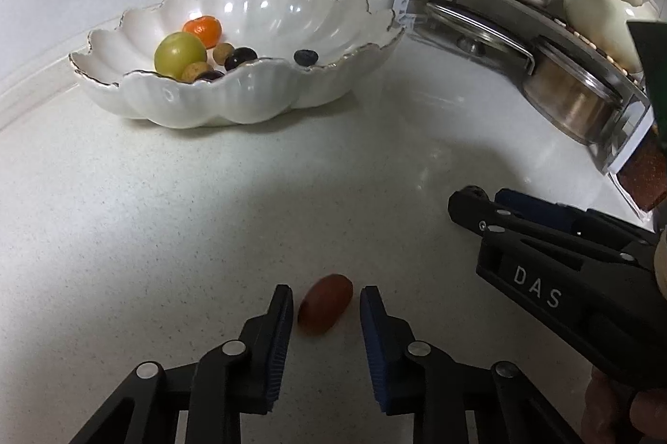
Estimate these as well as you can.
Input: With col = int(2 * x / width), which index would the orange fruit near 205,27 get, column 1 or column 0?
Output: Column 0
Input: If the reddish-brown oval fruit near 330,294 stays put and the green round fruit near 179,49 is nudged so they separate, which way is the green round fruit near 179,49 nudged, left or right, as the camera sees it?
Output: Left
Input: From which side should air be blown at the green round fruit near 179,49 to move it toward the photo's middle, right or left?
Output: Left
Input: To set a cup at the far right of the pair in the image, next to which object should it go, the reddish-brown oval fruit near 330,294 or the orange fruit near 205,27?
Output: The reddish-brown oval fruit
Input: At a constant speed, which of the reddish-brown oval fruit near 330,294 or the orange fruit near 205,27 would the camera reach later if heading straight for it?
Output: The orange fruit
